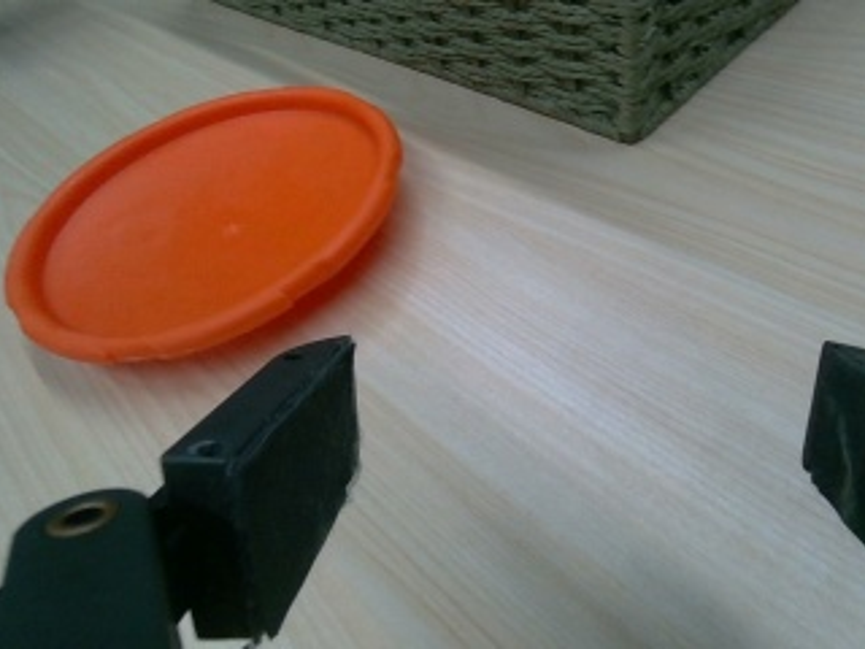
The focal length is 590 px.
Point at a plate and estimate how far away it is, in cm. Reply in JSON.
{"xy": [209, 214], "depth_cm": 24.0}
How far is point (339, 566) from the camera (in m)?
0.15
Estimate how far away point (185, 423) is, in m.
0.19
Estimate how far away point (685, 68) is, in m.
0.24
